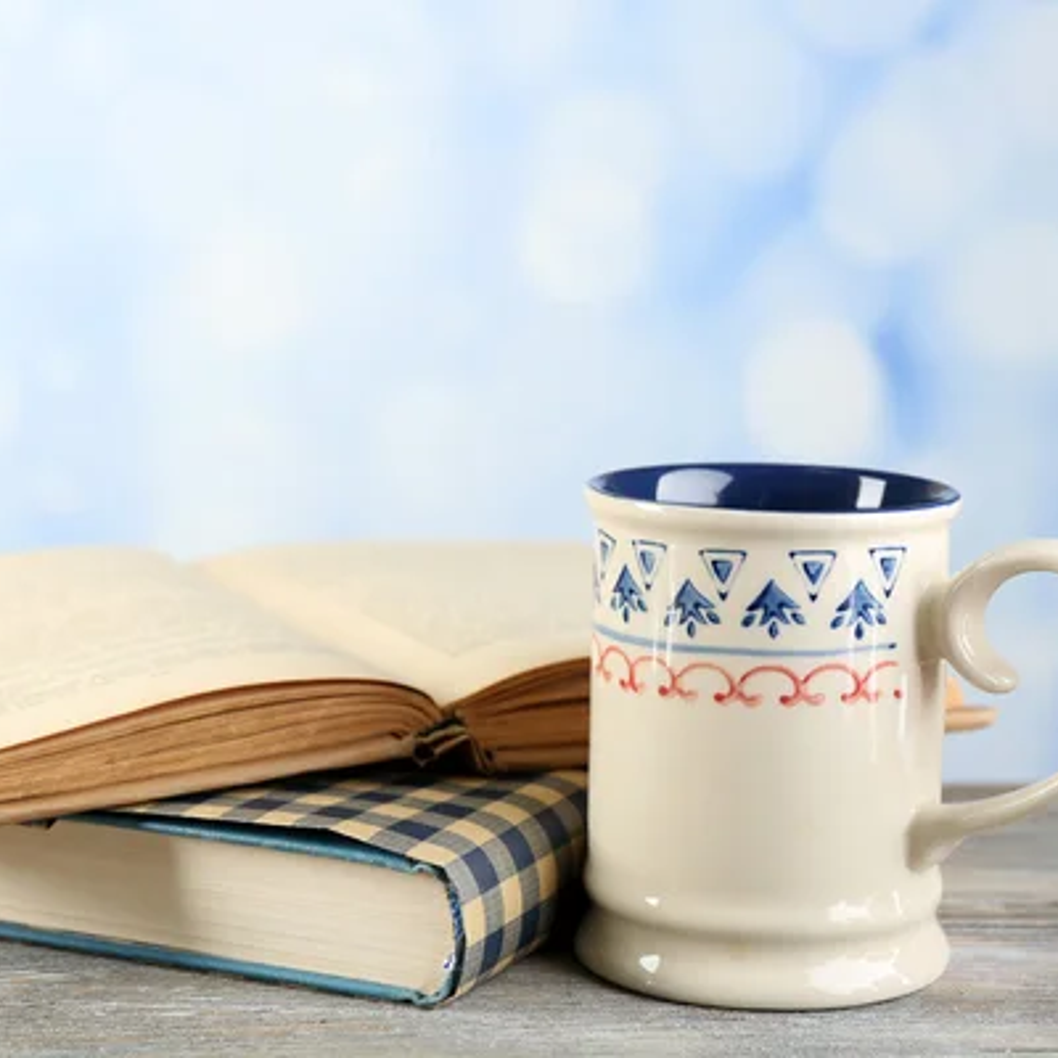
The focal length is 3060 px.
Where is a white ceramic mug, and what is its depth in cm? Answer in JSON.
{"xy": [800, 728], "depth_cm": 62.8}
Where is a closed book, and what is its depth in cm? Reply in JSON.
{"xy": [286, 882], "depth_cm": 65.7}
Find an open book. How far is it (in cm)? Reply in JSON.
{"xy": [144, 681], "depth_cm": 68.6}
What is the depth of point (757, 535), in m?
0.623
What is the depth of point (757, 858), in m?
0.632
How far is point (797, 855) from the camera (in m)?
0.631
